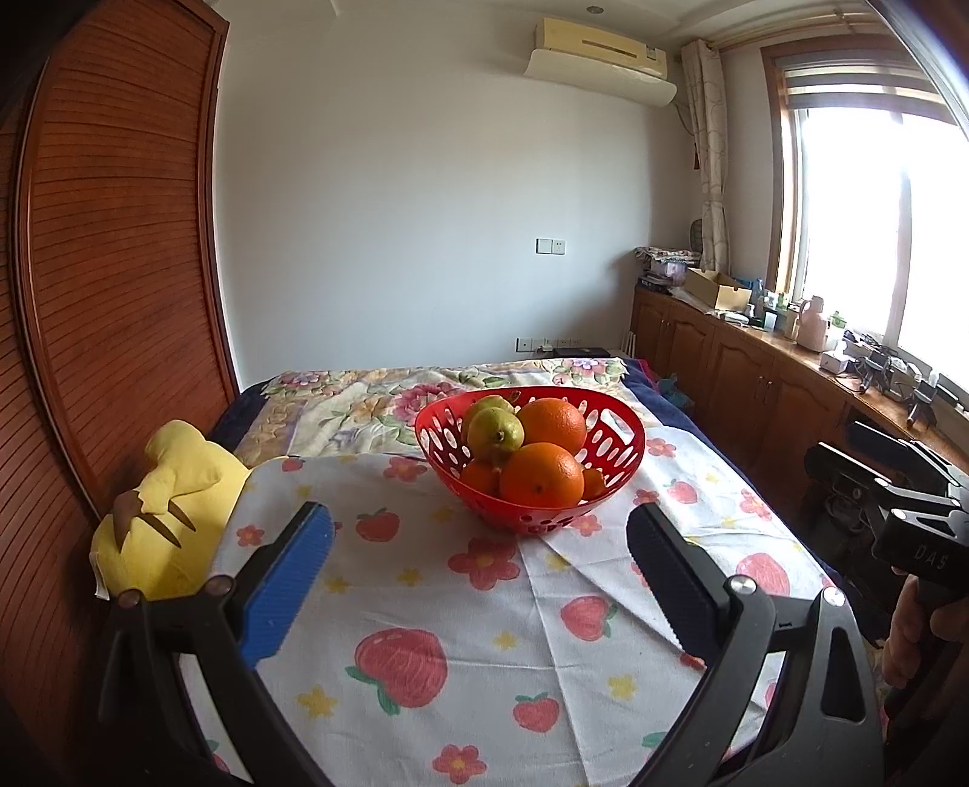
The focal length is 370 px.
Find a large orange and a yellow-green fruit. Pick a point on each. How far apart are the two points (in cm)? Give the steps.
Large orange: pixel (539, 476), depth ≈ 31.6 cm
Yellow-green fruit: pixel (496, 433), depth ≈ 35.7 cm
Difference across the image ≈ 5.1 cm
Depth difference = 35.7 − 31.6 = 4.1 cm
Distance = √(difference across the image² + depth difference²) = √(5.1² + 4.1²) = 6.5 cm
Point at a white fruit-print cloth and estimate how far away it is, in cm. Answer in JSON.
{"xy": [446, 651], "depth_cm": 25.1}
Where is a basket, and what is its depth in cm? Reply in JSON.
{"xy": [613, 449], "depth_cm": 41.3}
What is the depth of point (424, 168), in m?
1.661
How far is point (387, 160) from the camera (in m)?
1.605
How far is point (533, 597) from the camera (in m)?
0.302
